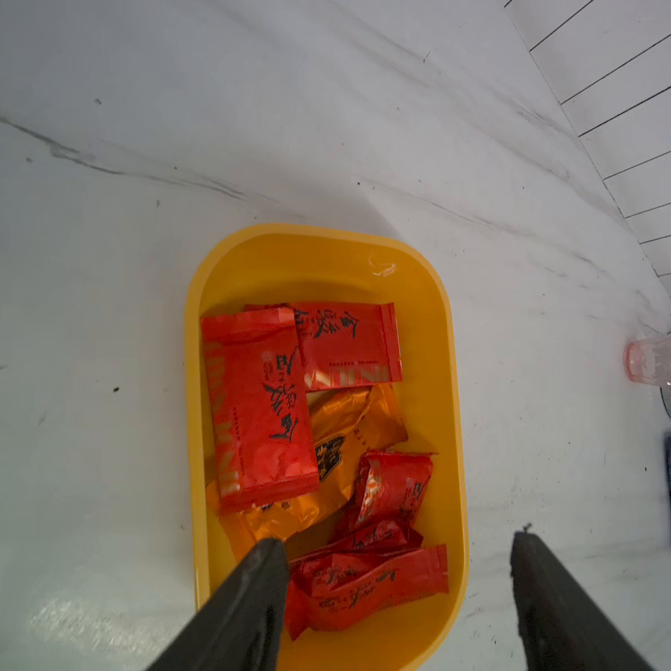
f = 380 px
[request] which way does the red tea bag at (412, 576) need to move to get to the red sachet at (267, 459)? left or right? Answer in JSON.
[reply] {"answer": "left"}
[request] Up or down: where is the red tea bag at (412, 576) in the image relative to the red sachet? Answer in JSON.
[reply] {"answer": "down"}
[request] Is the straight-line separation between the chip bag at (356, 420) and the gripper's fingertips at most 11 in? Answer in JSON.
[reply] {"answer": true}
